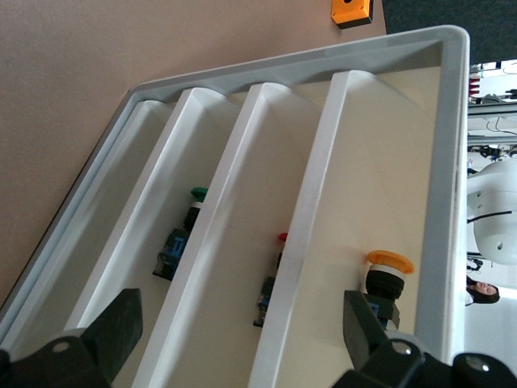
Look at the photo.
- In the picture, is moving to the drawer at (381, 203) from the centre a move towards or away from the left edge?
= away from
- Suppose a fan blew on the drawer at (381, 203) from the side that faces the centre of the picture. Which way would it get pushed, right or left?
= right
